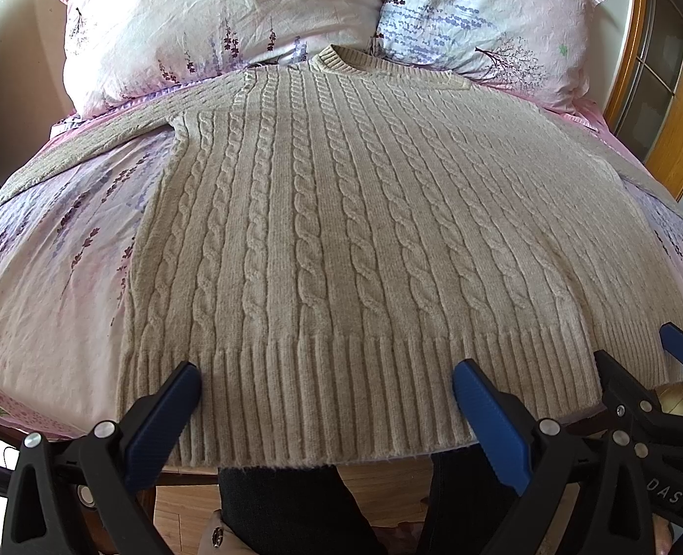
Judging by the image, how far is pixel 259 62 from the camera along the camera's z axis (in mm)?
356

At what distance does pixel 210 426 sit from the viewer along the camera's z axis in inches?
3.84

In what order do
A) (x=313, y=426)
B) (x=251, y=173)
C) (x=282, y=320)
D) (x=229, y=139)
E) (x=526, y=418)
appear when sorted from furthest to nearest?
(x=229, y=139), (x=251, y=173), (x=282, y=320), (x=313, y=426), (x=526, y=418)

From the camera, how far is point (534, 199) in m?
0.197

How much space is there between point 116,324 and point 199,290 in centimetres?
5.3

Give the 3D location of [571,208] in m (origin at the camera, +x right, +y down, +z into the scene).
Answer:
(0.196, -0.059, 0.197)

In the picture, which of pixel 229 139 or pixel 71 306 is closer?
pixel 71 306

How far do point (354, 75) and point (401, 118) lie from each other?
0.485 ft

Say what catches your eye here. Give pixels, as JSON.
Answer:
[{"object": "bed", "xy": [35, 305]}, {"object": "cable-knit sweater", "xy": [330, 236]}]

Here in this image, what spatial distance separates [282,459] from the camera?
0.305 feet

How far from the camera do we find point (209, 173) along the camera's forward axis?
191 millimetres

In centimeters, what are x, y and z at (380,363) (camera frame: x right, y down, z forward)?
(1.6, 3.5, 11.7)

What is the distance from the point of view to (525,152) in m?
0.246

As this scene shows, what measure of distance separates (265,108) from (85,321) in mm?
245

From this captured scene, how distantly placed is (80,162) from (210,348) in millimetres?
323

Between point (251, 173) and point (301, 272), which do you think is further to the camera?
point (251, 173)

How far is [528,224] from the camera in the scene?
0.174 metres

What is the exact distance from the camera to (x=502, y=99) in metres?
0.350
